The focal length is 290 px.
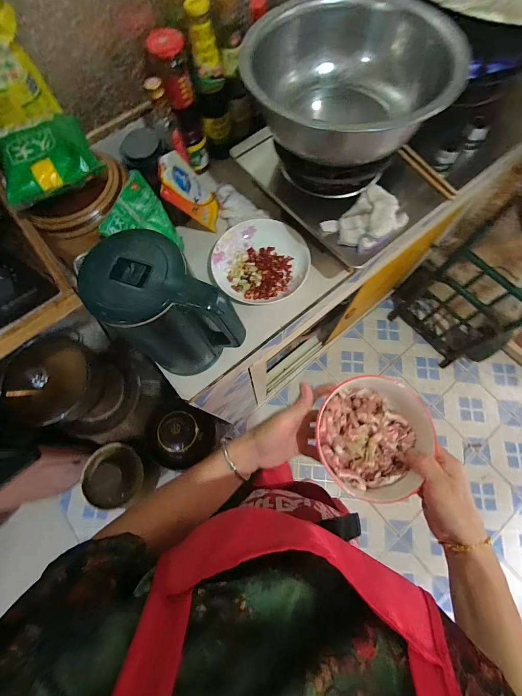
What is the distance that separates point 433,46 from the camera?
0.449 meters

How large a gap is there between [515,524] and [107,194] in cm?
174.1

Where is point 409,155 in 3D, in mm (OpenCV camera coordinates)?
(300, -389, 594)

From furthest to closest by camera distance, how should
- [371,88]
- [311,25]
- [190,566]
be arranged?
1. [371,88]
2. [311,25]
3. [190,566]

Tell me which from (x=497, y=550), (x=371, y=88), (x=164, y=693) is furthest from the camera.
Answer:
(x=497, y=550)

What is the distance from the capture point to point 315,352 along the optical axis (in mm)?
1370

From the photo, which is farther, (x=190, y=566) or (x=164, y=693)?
(x=190, y=566)

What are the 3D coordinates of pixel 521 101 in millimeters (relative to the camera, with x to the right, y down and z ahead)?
(585, -553, 662)

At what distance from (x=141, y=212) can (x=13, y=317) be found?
10.32 inches

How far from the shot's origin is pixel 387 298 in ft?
4.660

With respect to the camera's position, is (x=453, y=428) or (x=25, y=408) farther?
(x=453, y=428)

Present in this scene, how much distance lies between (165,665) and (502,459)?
1.529 meters

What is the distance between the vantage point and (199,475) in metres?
0.368

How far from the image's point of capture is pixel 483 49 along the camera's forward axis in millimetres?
596

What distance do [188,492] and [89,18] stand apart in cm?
73.4

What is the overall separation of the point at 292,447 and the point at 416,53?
2.100 ft

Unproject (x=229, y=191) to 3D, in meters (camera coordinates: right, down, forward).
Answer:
(-0.073, -0.358, 0.676)

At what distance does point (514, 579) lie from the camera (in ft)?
3.679

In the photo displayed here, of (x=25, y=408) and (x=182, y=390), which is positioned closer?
(x=182, y=390)

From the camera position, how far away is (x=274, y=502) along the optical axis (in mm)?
439

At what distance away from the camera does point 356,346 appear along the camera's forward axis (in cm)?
136.4

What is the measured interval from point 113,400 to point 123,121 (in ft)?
2.512

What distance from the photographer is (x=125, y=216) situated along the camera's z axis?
19.72 inches
